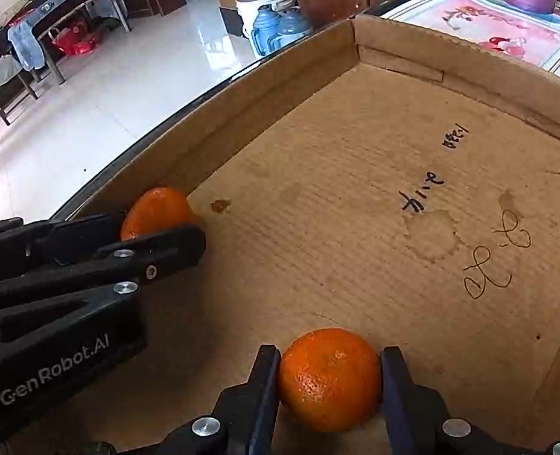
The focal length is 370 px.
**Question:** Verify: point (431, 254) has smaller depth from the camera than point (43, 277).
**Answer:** No.

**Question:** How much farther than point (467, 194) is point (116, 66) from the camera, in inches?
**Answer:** Approx. 92.1 inches.

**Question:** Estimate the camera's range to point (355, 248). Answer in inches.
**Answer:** Approx. 6.1 inches.

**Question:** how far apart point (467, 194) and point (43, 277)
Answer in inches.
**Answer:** Approx. 6.8 inches.

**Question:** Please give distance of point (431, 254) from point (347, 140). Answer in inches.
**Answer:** Approx. 3.3 inches.

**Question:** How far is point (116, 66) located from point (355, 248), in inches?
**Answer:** Approx. 117.1 inches.

